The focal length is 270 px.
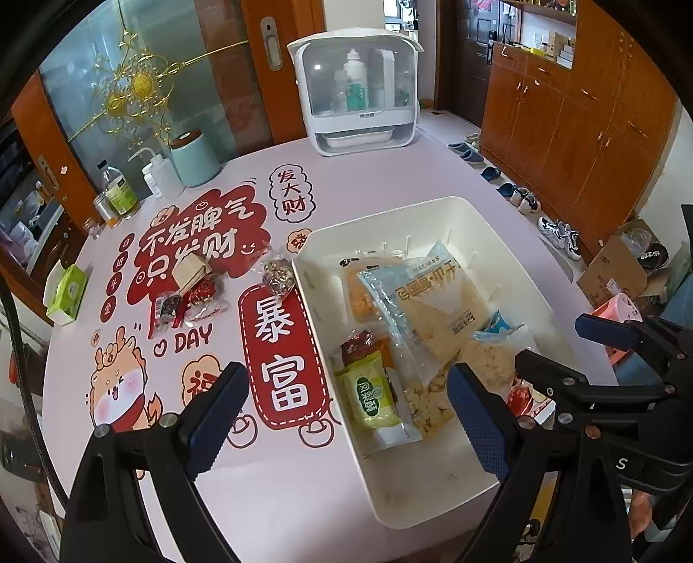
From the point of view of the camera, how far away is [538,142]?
1212 mm

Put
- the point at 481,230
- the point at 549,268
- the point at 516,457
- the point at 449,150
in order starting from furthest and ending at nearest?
the point at 449,150
the point at 549,268
the point at 481,230
the point at 516,457

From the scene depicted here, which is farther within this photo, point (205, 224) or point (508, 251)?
point (205, 224)

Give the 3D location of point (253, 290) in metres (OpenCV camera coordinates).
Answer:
(-0.135, -0.004, 0.377)

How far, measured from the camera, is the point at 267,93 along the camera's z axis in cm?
53.0

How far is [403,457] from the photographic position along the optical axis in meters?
0.240

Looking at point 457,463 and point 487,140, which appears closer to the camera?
point 457,463

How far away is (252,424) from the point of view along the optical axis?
0.900 feet

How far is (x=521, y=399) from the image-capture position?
20.4 centimetres

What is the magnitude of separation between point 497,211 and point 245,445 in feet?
1.801

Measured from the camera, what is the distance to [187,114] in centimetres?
50.3

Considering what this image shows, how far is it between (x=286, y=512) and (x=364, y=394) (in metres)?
0.172

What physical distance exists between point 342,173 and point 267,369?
16.41 inches

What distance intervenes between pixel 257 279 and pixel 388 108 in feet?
1.477

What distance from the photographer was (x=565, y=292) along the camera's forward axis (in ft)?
1.056

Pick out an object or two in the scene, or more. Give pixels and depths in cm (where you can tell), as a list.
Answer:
- teal canister (195, 158): 51.4 cm
- white bin (433, 212): 33.7 cm
- green pack (373, 394): 22.8 cm
- green tissue box (69, 290)
- tan box (191, 269): 36.1 cm
- speckled pack (280, 275): 35.2 cm

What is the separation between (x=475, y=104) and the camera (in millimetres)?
2074

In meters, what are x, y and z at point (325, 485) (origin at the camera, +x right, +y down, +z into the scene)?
(-0.021, 0.207, 0.232)
